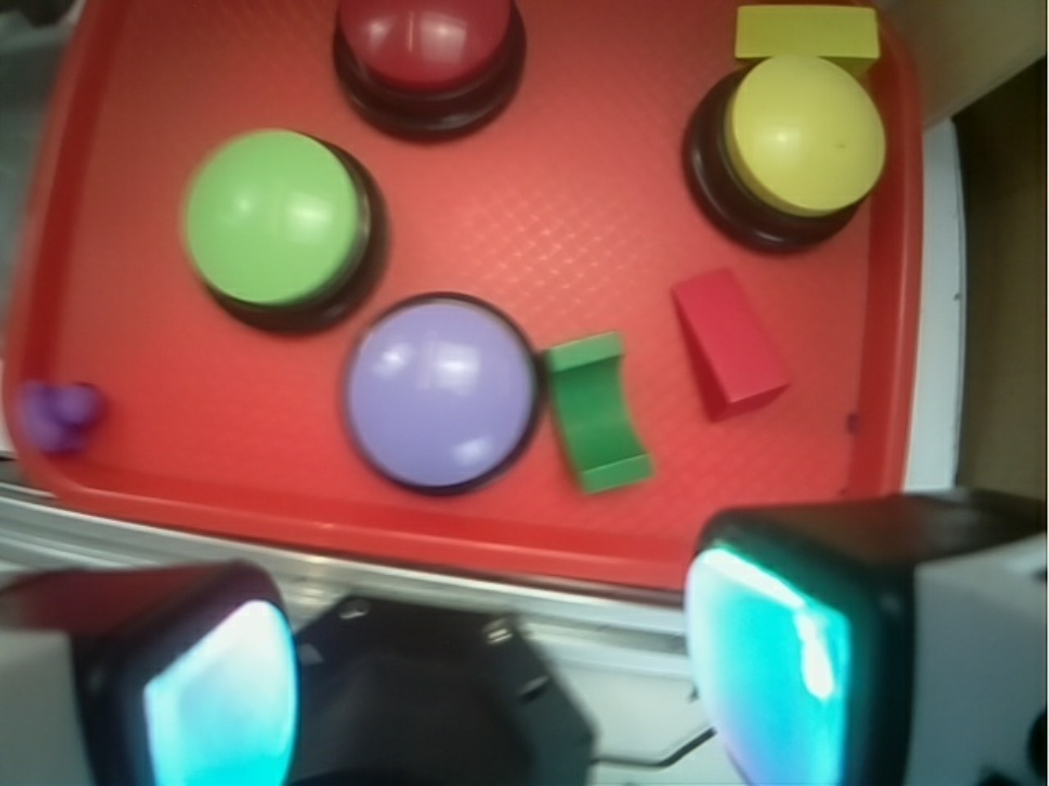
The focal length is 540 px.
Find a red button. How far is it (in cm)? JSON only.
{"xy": [413, 45], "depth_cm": 22.1}
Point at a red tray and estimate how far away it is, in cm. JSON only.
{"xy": [554, 213], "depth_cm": 25.1}
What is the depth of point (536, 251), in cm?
25.1
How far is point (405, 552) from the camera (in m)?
0.238
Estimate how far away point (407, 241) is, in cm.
25.1
